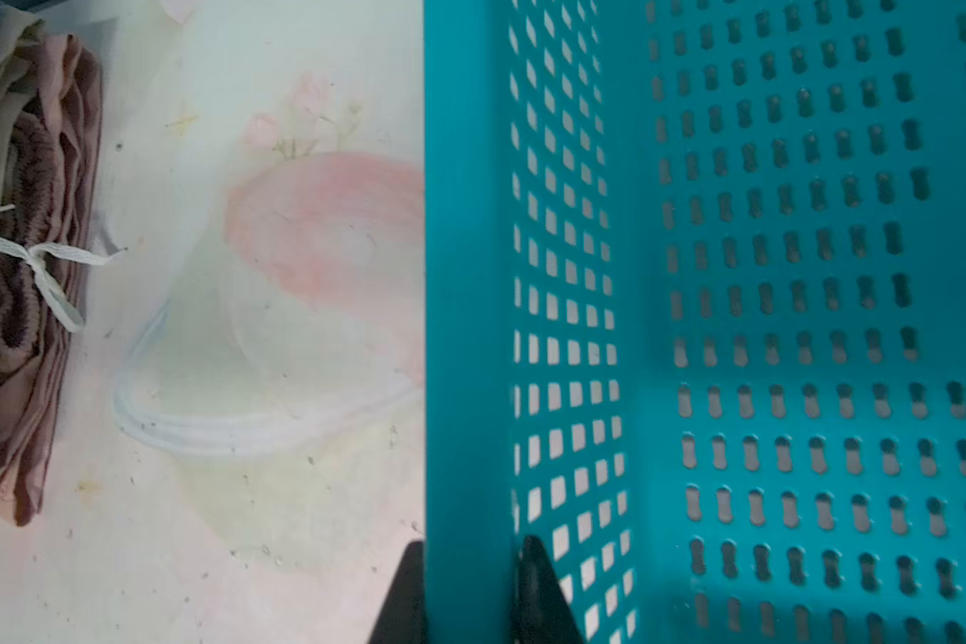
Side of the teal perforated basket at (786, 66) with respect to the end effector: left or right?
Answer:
right
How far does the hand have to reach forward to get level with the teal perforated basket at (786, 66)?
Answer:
about 12.1 centimetres
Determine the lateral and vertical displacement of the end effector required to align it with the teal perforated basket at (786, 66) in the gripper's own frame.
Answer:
right: 11.4 centimetres, up: 7.6 centimetres
